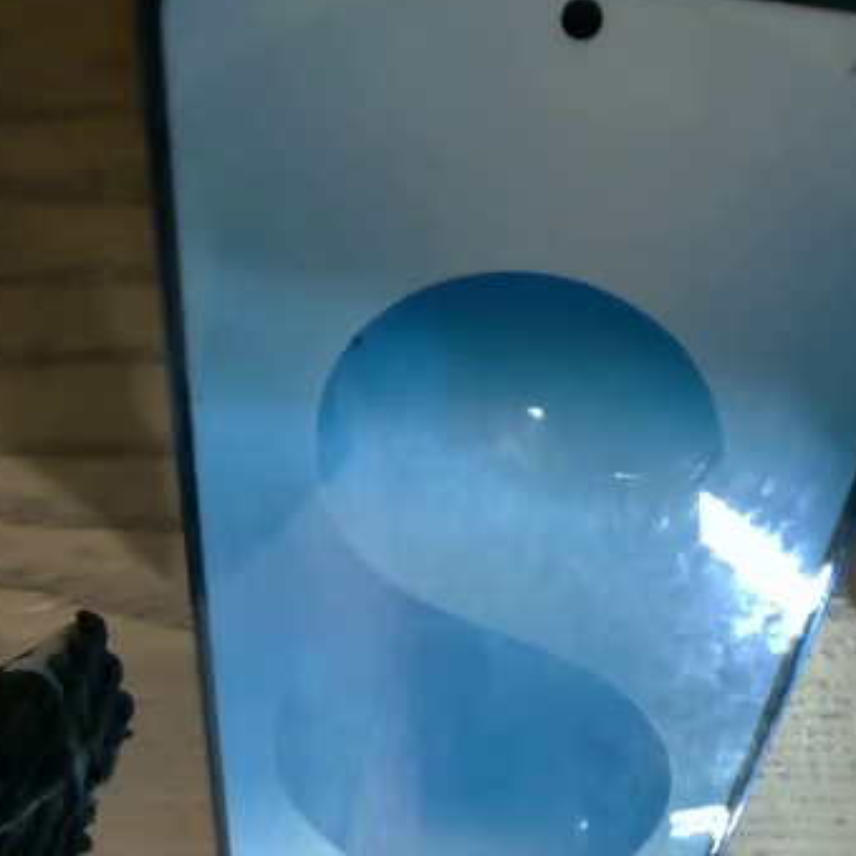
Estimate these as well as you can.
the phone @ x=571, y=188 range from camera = 7.5 centimeters
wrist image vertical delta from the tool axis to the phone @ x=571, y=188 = 5.7 centimeters up
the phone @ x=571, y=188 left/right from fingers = 0.6 centimeters right
